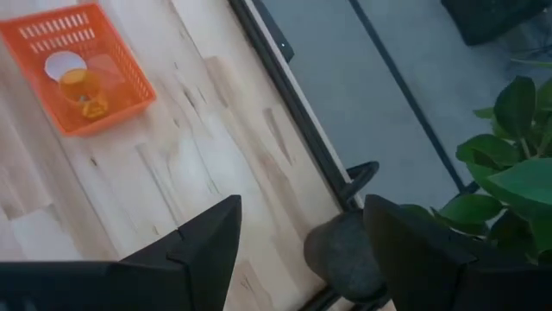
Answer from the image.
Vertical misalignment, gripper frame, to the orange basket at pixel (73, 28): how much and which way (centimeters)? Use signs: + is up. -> +8.6
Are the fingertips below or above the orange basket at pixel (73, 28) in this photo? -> below
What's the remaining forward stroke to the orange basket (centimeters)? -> 30.3
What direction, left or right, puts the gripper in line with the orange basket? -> left
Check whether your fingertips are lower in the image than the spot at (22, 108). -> yes
